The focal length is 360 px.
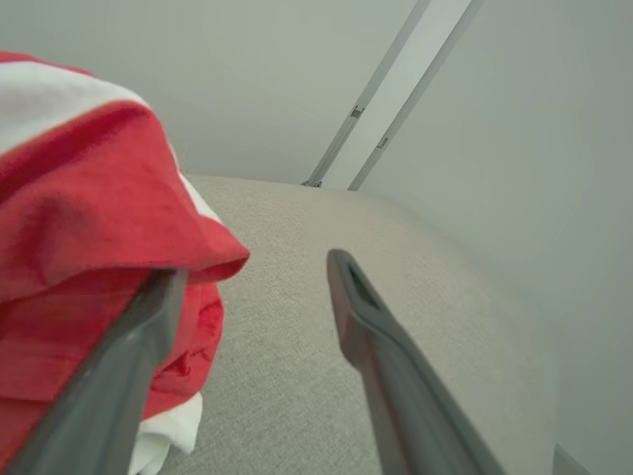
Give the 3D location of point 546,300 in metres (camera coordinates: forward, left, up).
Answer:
(0.895, -0.527, -0.146)

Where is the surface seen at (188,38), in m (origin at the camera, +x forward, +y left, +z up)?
(0.613, 0.231, 0.361)

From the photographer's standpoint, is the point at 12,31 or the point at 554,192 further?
the point at 554,192

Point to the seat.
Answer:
[307,358]

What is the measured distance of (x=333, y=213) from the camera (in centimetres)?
56.4

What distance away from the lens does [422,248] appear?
2.116 feet

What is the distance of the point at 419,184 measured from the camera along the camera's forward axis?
1071 mm

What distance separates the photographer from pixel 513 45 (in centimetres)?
90.6

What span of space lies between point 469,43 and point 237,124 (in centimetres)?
63.8

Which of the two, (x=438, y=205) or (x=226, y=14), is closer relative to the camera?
(x=226, y=14)

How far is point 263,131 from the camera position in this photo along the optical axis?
0.903 metres

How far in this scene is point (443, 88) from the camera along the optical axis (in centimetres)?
101.5

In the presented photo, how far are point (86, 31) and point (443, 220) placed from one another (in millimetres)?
914

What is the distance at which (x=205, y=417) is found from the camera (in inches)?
7.14

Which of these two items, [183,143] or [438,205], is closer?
[183,143]

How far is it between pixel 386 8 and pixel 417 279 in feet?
2.507

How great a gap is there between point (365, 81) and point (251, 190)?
744 mm

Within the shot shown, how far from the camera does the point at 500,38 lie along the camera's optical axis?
924 millimetres
